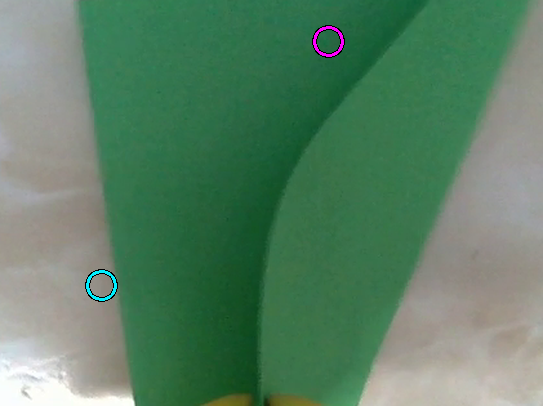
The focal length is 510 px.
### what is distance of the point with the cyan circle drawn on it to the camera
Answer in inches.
about 3.8 inches

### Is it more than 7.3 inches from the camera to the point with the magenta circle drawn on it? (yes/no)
no

